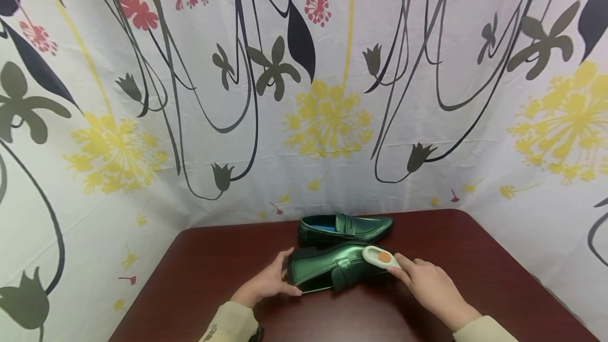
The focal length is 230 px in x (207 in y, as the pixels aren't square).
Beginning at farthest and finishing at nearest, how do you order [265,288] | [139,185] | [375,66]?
[139,185]
[375,66]
[265,288]

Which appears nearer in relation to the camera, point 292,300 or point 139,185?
point 292,300

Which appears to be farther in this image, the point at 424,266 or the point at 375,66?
the point at 375,66

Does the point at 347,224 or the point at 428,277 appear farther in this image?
the point at 347,224

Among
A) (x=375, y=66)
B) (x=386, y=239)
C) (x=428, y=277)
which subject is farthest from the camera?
(x=386, y=239)

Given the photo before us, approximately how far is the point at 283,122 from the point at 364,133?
229 mm

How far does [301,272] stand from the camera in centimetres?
54.8

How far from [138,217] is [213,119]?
378 millimetres

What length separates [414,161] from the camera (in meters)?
0.68

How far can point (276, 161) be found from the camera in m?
0.66

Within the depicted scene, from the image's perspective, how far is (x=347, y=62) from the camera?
52.4cm

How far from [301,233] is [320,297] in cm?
18.2

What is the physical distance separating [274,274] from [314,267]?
0.10 meters

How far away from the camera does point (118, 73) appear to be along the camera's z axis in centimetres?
52.2

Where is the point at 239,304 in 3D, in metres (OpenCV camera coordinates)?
(-0.117, 0.291, 0.444)

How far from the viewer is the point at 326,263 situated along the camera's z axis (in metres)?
0.54

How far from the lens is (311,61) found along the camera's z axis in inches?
20.68

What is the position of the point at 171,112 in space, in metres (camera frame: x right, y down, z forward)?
(-0.328, -0.167, 0.584)

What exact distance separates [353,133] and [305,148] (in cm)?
14.2

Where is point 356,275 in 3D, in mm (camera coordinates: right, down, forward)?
(138, 279, 544)

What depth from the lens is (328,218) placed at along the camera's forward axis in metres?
0.69

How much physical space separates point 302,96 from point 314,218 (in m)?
0.39

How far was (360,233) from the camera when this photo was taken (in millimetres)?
656
